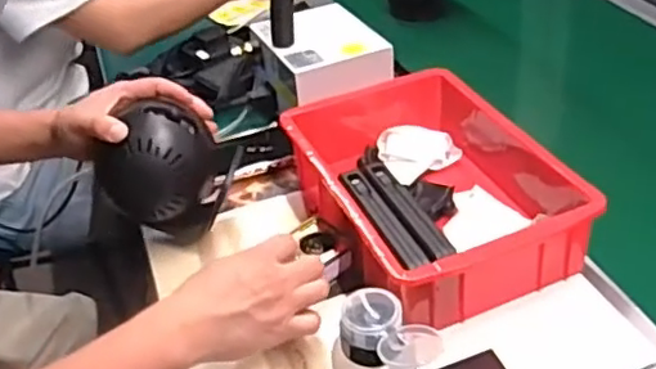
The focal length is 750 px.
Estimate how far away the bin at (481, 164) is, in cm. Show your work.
Edges: (360, 281), (595, 187)
Actual size ~ 26.1 cm
Size in the image = sqrt((595 - 360)**2 + (281 - 187)**2) = 253 px
Depth = focal length * actual size / size in the image = 750 * 26.1 / 253 = 77.4 cm
